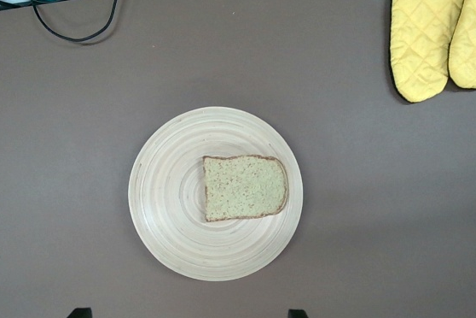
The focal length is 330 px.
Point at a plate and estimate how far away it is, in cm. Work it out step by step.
Location: (229, 249)
Edge pixels: (154, 255), (277, 132)
Span in pixels = √((277 - 154)² + (255 - 132)²) = 174 px
True span ≈ 30.2 cm
Distance from the camera = focal length · true span / span in pixels = 330 · 30.2 / 174 = 57.3 cm
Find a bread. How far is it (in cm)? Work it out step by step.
Location: (245, 186)
Edge pixels: (205, 189), (287, 185)
Span in pixels = √((287 - 205)² + (189 - 185)²) = 82 px
True span ≈ 14.1 cm
Distance from the camera = focal length · true span / span in pixels = 330 · 14.1 / 82 = 56.7 cm
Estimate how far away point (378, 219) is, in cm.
60.9
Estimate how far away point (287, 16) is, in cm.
58.8
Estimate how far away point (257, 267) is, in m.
0.587
